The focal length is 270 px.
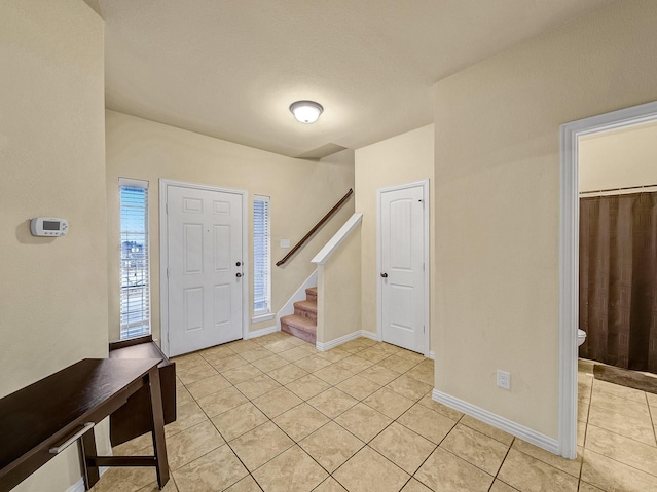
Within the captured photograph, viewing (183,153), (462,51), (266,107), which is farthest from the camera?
(183,153)

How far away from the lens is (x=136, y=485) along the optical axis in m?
1.49

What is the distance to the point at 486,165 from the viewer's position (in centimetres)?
195

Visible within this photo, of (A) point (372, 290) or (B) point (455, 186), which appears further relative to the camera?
(A) point (372, 290)

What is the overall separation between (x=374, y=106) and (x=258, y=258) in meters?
2.48

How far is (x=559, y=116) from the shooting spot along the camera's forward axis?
166 cm

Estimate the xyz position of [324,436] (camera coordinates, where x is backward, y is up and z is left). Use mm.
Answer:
(-1852, -1319, 28)

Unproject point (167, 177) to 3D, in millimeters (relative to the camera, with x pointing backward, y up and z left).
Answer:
(-3003, 777, 1816)

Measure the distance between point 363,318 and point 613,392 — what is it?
2.45m

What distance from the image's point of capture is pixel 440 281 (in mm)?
2222

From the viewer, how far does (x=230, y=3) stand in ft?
4.93

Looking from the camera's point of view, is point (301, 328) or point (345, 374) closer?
point (345, 374)

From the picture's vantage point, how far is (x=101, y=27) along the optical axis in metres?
1.57

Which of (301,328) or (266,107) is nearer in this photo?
(266,107)

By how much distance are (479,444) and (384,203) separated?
8.29 feet

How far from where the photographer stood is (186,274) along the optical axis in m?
3.17

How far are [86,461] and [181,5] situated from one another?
2576 millimetres

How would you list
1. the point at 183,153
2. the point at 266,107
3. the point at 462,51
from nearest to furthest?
the point at 462,51 < the point at 266,107 < the point at 183,153

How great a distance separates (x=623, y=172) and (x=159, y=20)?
4198 millimetres

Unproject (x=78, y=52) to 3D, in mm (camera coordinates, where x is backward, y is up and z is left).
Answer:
(-1451, 1053, 1359)

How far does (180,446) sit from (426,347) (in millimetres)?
2474

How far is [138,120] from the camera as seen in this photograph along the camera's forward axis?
9.22 feet

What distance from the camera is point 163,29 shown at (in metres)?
1.67
